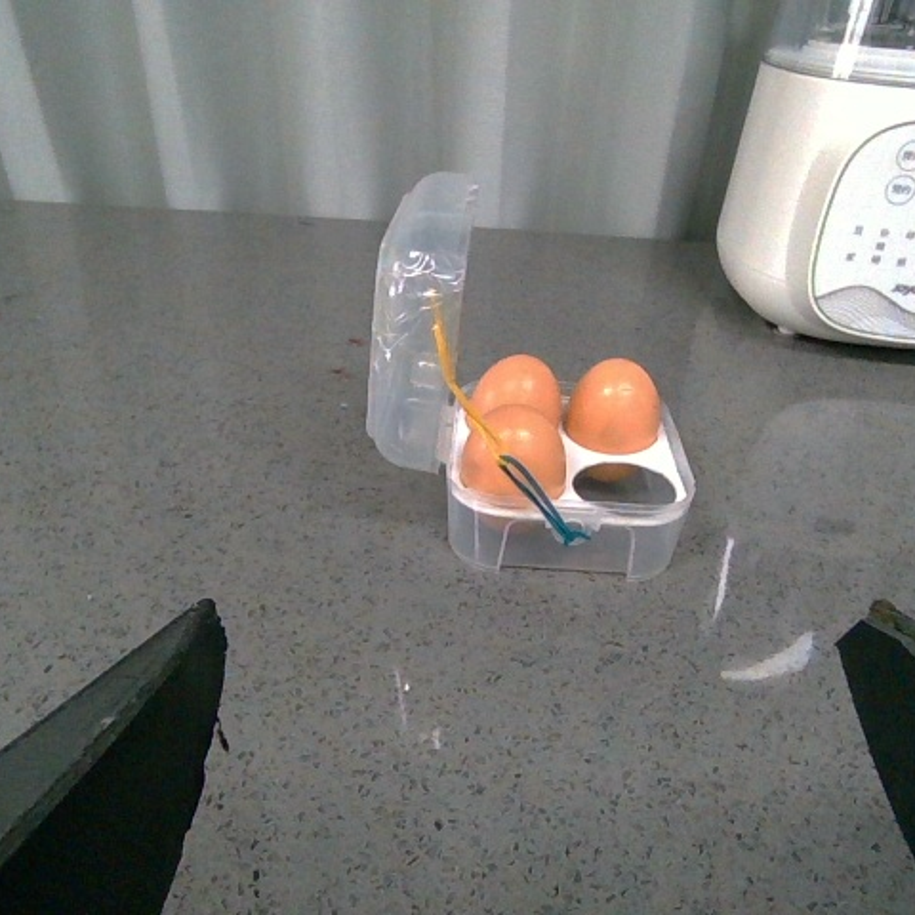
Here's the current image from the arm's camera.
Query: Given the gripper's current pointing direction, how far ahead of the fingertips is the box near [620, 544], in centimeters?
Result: 16.9 centimeters in the pointing direction.
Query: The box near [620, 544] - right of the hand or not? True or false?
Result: true
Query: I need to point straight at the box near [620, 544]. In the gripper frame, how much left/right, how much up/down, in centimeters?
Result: Move 5.2 centimeters to the right and 10.6 centimeters down.
